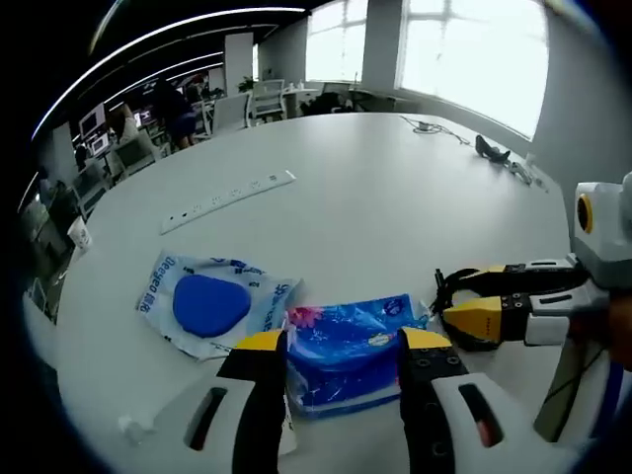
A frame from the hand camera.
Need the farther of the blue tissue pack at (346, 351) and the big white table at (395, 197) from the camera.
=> Looks like the big white table.
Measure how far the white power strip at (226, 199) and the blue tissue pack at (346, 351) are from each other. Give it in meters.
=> approx 0.339 m
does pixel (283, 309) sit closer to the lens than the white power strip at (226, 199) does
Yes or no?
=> yes
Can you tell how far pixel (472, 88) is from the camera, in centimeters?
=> The camera is 131.3 cm from pixel (472, 88).
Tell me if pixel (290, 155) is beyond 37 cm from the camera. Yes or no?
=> yes
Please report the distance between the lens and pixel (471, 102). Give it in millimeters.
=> Pixel (471, 102) sits about 1419 mm away.
